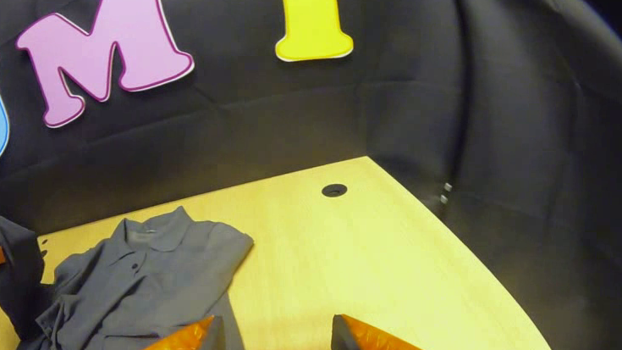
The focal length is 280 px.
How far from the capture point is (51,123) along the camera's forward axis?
389mm

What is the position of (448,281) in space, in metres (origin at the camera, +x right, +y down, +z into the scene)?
(0.199, 0.159, 0.318)

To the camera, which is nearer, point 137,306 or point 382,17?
point 137,306

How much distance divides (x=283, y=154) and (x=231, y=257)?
1.151 feet

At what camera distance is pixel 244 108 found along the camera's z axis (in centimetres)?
57.0

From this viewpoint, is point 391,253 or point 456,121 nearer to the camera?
point 391,253

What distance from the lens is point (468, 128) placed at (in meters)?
0.640

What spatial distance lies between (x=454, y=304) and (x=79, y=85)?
780mm

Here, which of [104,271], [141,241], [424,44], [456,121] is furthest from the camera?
[456,121]

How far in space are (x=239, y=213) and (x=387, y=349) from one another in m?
0.517

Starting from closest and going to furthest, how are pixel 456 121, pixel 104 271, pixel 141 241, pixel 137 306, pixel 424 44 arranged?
pixel 137 306 < pixel 104 271 < pixel 141 241 < pixel 424 44 < pixel 456 121

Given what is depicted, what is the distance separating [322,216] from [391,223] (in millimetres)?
134

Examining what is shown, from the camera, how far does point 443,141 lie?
2.334 ft

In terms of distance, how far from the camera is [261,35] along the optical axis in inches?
18.60

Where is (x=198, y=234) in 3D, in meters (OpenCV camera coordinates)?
(-0.223, 0.132, 0.494)

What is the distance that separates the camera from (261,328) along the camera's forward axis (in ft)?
0.958

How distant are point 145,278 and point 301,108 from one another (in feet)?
1.717

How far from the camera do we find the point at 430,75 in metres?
0.623

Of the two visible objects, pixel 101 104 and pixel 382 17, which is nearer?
pixel 101 104

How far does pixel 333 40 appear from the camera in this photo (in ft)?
1.720

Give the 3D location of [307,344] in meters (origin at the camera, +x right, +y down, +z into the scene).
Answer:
(0.003, 0.225, 0.264)

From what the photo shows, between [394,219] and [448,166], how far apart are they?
0.392 m

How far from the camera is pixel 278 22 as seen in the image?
0.465 meters
